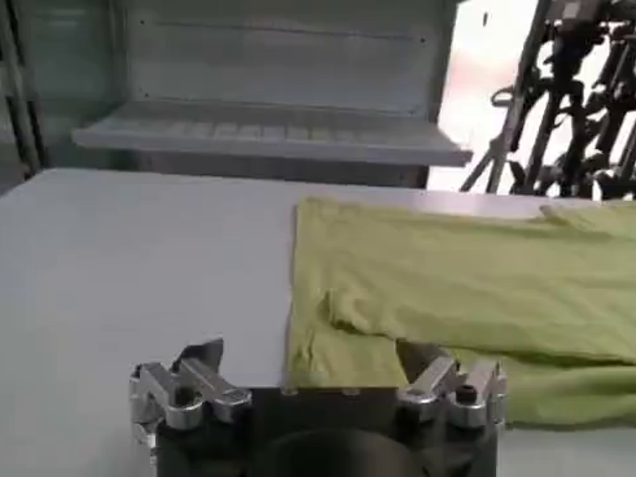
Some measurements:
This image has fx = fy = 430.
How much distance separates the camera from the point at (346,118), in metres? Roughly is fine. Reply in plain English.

Looking through the camera, the point at (346,118) is about 1.21m away.

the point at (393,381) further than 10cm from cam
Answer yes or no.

yes

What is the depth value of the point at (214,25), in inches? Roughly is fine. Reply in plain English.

The range from the camera to the point at (214,25) is 45in.

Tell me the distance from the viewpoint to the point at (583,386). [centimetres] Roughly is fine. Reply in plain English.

From the lens, the point at (583,386) is about 26cm away.

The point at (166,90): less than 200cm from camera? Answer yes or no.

yes

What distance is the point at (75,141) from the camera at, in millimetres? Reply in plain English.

In this image, the depth of the point at (75,141) is roughly 922mm.

